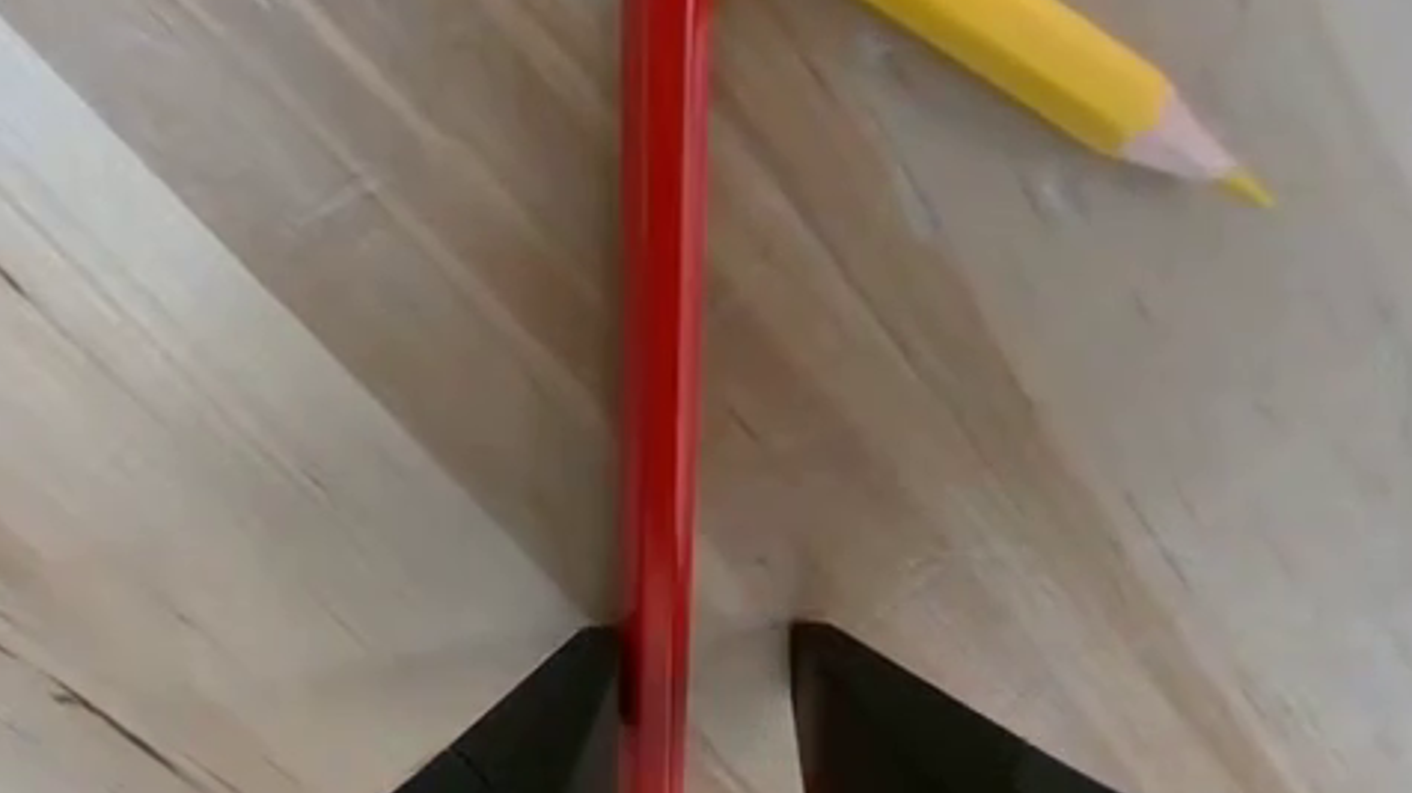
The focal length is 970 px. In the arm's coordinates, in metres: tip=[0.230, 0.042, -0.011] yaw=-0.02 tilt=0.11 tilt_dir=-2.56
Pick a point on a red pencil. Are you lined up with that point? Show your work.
Red pencil: pixel (661, 319)
Where the gripper would land: (725, 663)
Error right in the image ≈ -0.008 m
Error up in the image ≈ 0.040 m
Image right, in the arm's axes = (cos(yaw), sin(yaw)) = (cos(-0.02), sin(-0.02)) = (1.000, -0.020)
Image up, in the arm's axes = (-sin(yaw), cos(yaw)) = (0.020, 1.000)
Move = error right · image right + error up · image up = -0.008 · (1.000, -0.020) + 0.040 · (0.020, 1.000) = (-0.007, 0.040) m
Goal = tip + move = (0.230, 0.042) + (-0.007, 0.040) = (0.223, 0.082) m
Distance to move = √((-0.007)² + 0.040²) = 0.041 m
Lined up (within 0.02 m)? 0.041 ≥ 0.02, so no
